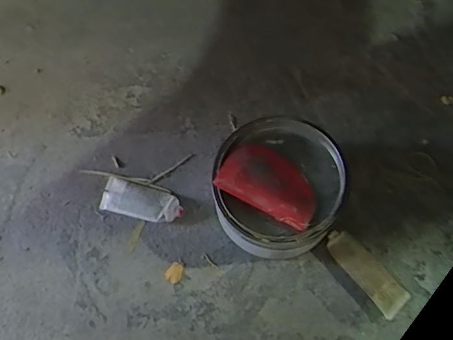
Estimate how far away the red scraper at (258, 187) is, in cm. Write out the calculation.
Opposite edges: (225, 158), (316, 207)
Real size ~ 11.7 cm
Size in the image = sqrt((316 - 225)**2 + (207 - 158)**2) = 103 px
Focal length ~ 450 px
Depth = focal length * real size / size in the image = 450 * 11.7 / 103 = 51.1 cm
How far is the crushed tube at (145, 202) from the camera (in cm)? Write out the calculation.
Opposite edges: (103, 191), (182, 211)
Real size ~ 10.9 cm
Size in the image = sqrt((182 - 103)**2 + (211 - 191)**2) = 81 px
Depth = focal length * real size / size in the image = 450 * 10.9 / 81 = 60.6 cm
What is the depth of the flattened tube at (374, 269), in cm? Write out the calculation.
Opposite edges: (329, 233), (400, 308)
Real size ~ 12.6 cm
Size in the image = sqrt((400 - 329)**2 + (308 - 233)**2) = 103 px
Depth = focal length * real size / size in the image = 450 * 12.6 / 103 = 55.0 cm
